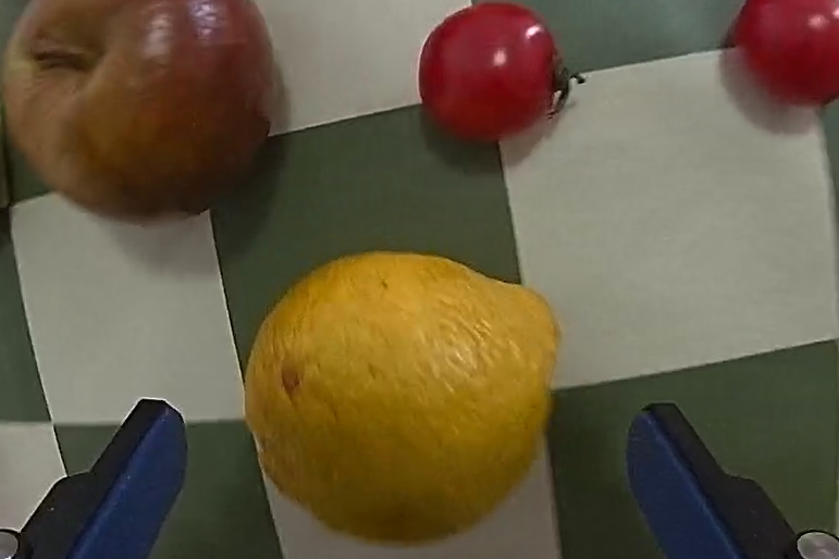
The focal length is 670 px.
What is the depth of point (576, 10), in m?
0.143
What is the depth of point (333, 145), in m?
0.158
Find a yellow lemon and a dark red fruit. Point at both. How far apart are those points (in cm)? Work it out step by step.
Yellow lemon: pixel (399, 377), depth ≈ 11.6 cm
Dark red fruit: pixel (799, 34), depth ≈ 12.1 cm
Offset across the image ≈ 10.9 cm
Depth offset = 12.1 − 11.6 = 0.5 cm
Straight-line distance = √(offset across the image² + depth offset²) = √(10.9² + 0.5²) = 10.9 cm
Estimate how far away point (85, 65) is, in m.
0.133
